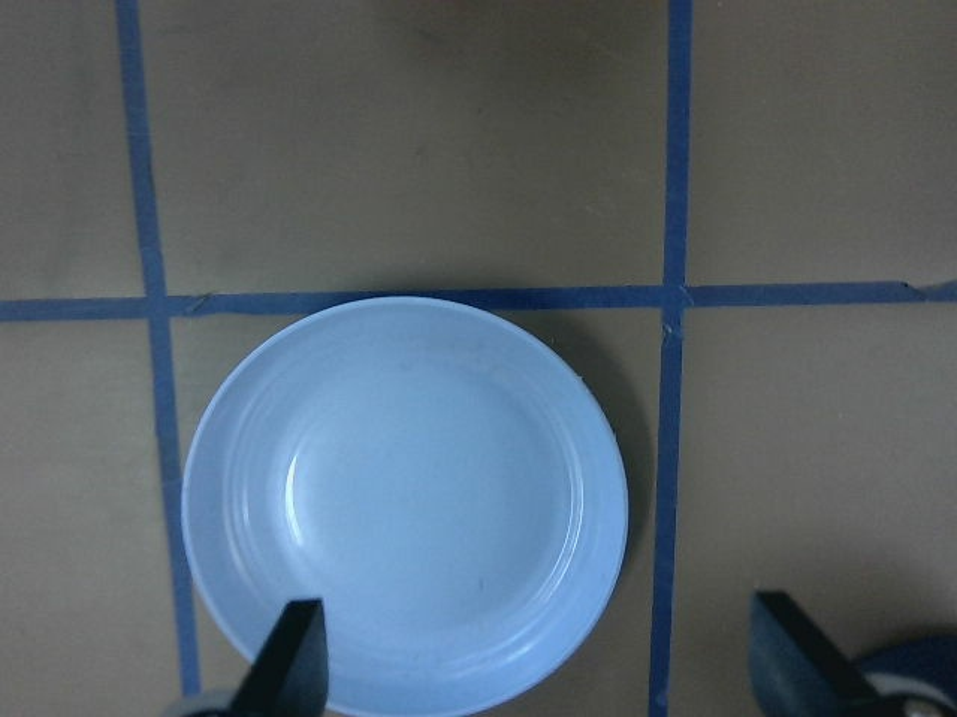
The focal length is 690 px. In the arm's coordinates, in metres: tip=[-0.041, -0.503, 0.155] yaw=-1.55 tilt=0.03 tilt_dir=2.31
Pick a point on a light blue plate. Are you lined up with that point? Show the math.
Light blue plate: pixel (405, 502)
Where the gripper would land: (518, 443)
Offset right in the image ≈ -0.054 m
Offset up in the image ≈ -0.029 m
Image right, in the arm's axes = (cos(yaw), sin(yaw)) = (cos(-1.55), sin(-1.55)) = (0.021, -1.000)
Image up, in the arm's axes = (-sin(yaw), cos(yaw)) = (1.000, 0.021)
Move = offset right × image right + offset up × image up = -0.054 × (0.021, -1.000) + (-0.029) × (1.000, 0.021) = (-0.030, 0.053) m
Target = tip + move = (-0.041, -0.503) + (-0.030, 0.053) = (-0.071, -0.450) m
Distance to move = √((-0.030)² + 0.053²) = 0.061 m
Lined up (within 0.02 m)? 0.061 ≥ 0.02, so no
